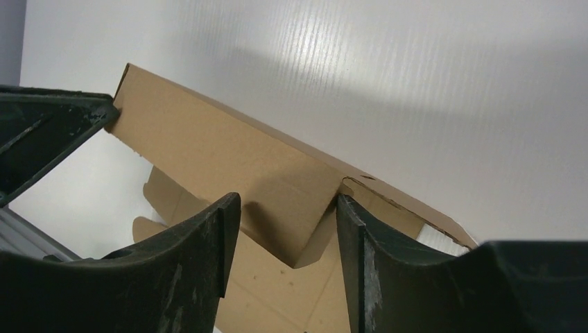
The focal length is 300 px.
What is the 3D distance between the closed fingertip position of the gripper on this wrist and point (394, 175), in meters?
0.099

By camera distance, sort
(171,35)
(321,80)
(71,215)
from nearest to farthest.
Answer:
(321,80) → (171,35) → (71,215)

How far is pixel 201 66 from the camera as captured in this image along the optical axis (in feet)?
0.977

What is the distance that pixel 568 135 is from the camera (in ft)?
0.557

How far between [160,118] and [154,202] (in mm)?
181

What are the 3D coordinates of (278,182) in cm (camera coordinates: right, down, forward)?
(-1.0, 0.8, 14.3)

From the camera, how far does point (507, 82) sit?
0.183 metres

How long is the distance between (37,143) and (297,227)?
172mm

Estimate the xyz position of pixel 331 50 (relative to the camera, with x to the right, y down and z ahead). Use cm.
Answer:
(2.5, -8.9, 23.5)

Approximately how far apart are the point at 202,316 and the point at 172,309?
2.5cm

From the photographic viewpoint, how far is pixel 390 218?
209 millimetres

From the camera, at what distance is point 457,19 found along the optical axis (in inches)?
7.66

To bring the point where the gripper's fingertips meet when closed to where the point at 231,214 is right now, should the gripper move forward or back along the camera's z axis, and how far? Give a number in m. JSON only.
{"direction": "back", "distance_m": 0.020}

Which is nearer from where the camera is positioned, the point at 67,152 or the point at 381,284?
the point at 381,284

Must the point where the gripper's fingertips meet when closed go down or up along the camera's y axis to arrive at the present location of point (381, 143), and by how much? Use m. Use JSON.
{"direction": "up", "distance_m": 0.034}

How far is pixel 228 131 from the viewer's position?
0.521 ft

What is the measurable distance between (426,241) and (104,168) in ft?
1.234

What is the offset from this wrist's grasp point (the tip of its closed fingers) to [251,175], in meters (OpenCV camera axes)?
(-0.018, -0.013, 0.001)

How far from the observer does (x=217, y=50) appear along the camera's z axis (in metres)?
0.288

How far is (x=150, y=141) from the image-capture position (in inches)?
7.29

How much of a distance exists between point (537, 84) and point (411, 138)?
7.7 centimetres

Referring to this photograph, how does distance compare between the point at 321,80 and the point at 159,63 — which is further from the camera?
the point at 159,63

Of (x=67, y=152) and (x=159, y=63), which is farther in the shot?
(x=159, y=63)

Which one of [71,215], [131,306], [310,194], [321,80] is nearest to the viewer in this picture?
[131,306]

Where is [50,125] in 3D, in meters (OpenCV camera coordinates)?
(-0.154, -0.024, 0.184)

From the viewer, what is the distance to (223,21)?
0.284 metres

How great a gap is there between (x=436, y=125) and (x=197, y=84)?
22.4 cm
